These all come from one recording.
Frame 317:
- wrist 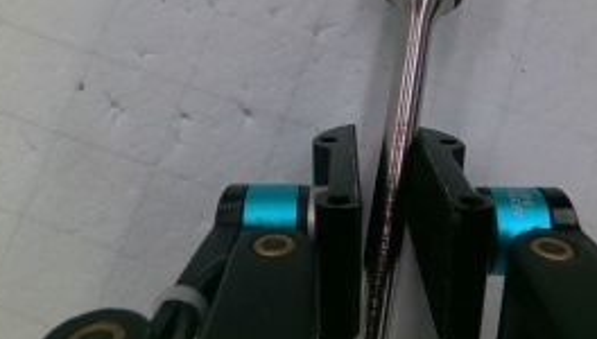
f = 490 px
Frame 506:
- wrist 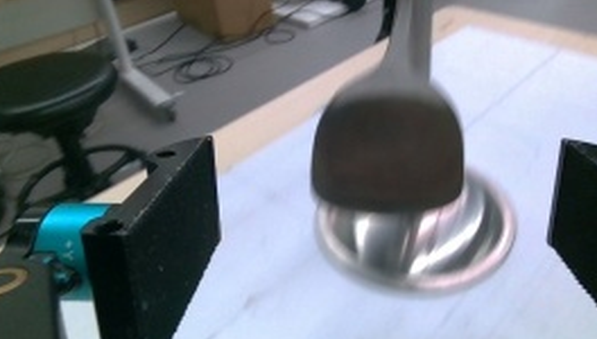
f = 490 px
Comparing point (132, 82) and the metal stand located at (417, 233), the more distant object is point (132, 82).
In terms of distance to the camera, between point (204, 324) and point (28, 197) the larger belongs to point (28, 197).
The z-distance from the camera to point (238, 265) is 355 mm.
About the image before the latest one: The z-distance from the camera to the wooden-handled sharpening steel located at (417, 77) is 90 mm.
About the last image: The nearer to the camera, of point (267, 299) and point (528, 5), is point (267, 299).
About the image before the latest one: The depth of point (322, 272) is 76 mm.
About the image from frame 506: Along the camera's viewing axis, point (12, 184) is 1563 mm out.
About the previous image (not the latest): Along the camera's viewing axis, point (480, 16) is 113 mm out.
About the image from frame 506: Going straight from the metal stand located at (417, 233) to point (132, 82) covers 1731 mm.
